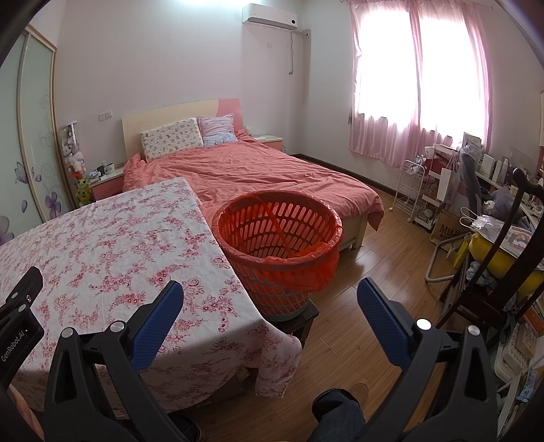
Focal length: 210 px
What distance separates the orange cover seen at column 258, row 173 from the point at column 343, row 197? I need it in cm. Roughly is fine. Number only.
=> 60
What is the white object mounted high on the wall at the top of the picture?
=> It is a wall-mounted air conditioning unit.
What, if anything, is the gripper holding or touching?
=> The gripper does not appear to be holding or touching anything, as its black fingers are open and empty.
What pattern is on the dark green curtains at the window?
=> The curtains at the window are not dark green; they are pale pink and sheer.
